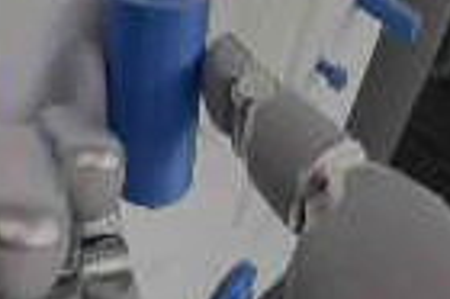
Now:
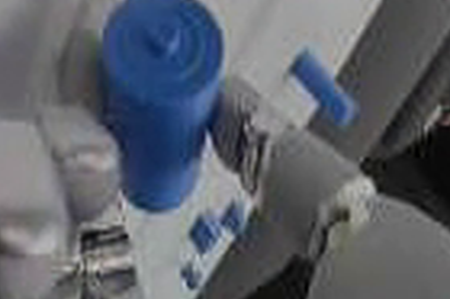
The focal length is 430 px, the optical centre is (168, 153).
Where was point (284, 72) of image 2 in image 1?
[351, 4]
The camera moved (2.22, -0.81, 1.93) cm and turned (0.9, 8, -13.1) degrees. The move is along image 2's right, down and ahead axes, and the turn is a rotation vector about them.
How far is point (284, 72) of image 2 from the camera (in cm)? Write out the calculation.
Same point in image 1: (351, 4)
Lens distortion: too large to triangulate
Depth ≈ 25.3 cm
